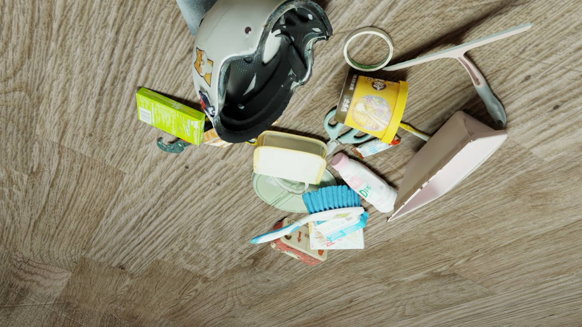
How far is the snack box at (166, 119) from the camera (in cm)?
93.0
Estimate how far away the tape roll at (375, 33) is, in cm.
74.5
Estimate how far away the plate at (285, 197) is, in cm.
109.8
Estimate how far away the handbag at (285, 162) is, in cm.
98.3
